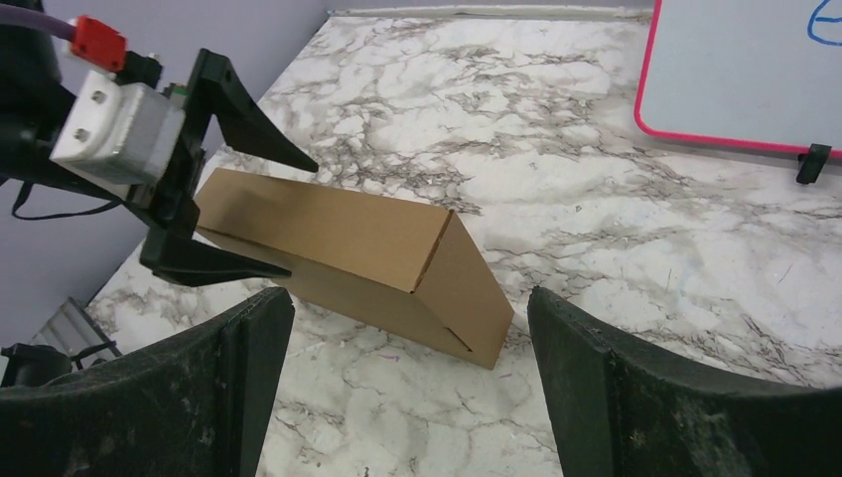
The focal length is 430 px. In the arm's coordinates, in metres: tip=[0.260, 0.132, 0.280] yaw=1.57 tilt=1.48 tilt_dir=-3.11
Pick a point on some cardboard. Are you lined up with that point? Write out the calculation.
Cardboard: pixel (381, 257)
Spot straight below the gripper: (536, 433)
Gap right in the picture ≈ -0.055 m
Gap up in the picture ≈ 0.076 m
Picture right, in the arm's axes = (cos(yaw), sin(yaw)) = (cos(1.57), sin(1.57)) = (0.001, 1.000)
Picture up, in the arm's axes = (-sin(yaw), cos(yaw)) = (-1.000, 0.001)
Move = gap right × picture right + gap up × picture up = -0.055 × (0.001, 1.000) + 0.076 × (-1.000, 0.001) = (-0.076, -0.055) m
Target = tip + move = (0.260, 0.132) + (-0.076, -0.055) = (0.184, 0.077) m
Length of the move = √((-0.076)² + (-0.055)²) = 0.094 m
Lined up (within 0.02 m)? 0.094 ≥ 0.02, so no
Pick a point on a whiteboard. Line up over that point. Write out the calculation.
Whiteboard: pixel (741, 79)
Spot straight below the gripper: (536, 433)
Gap right in the picture ≈ 0.231 m
Gap up in the picture ≈ 0.259 m
Picture right, in the arm's axes = (cos(yaw), sin(yaw)) = (cos(1.57), sin(1.57)) = (0.001, 1.000)
Picture up, in the arm's axes = (-sin(yaw), cos(yaw)) = (-1.000, 0.001)
Move = gap right × picture right + gap up × picture up = 0.231 × (0.001, 1.000) + 0.259 × (-1.000, 0.001) = (-0.259, 0.231) m
Target = tip + move = (0.260, 0.132) + (-0.259, 0.231) = (0.001, 0.363) m
Length of the move = √((-0.259)² + 0.231²) = 0.347 m
Lined up to begin with (within 0.02 m)? 0.347 ≥ 0.02, so no
